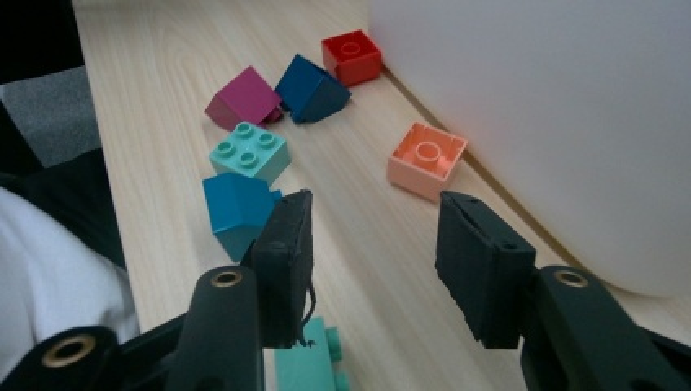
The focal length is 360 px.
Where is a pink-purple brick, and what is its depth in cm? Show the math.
Pixel: (243, 98)
Edges: (222, 126), (269, 86)
Size in pixels = √((269 − 222)² + (126 − 86)²) = 62 px
Physical size ≈ 4.0 cm
Distance from the camera = focal length × physical size ÷ size in pixels = 360 × 4.0 ÷ 62 = 23.2 cm
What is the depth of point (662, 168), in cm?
11.1
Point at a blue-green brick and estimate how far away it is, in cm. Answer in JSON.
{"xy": [237, 209], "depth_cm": 15.8}
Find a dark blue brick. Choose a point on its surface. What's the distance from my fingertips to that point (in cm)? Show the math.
Where the fingertips would meet: at (372, 215), depth ≈ 11.2 cm
Dark blue brick: at (315, 87), depth ≈ 21.3 cm
Ahead = object depth − fingertip depth = 21.3 − 11.2 = 10.1 cm
Right of the fingertips ≈ -2.6 cm
Down from the fingertips ≈ -7.1 cm
Distance = √(ahead² + right² + down²) = √(10.1² + (-2.6)² + (-7.1)²) = 12.6 cm
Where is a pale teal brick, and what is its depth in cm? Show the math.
Pixel: (248, 150)
Edges: (218, 144), (289, 160)
Size in pixels = √((289 − 218)² + (160 − 144)²) = 73 px
Physical size ≈ 4.0 cm
Distance from the camera = focal length × physical size ÷ size in pixels = 360 × 4.0 ÷ 73 = 19.7 cm
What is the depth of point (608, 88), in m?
0.113
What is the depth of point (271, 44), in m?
0.285
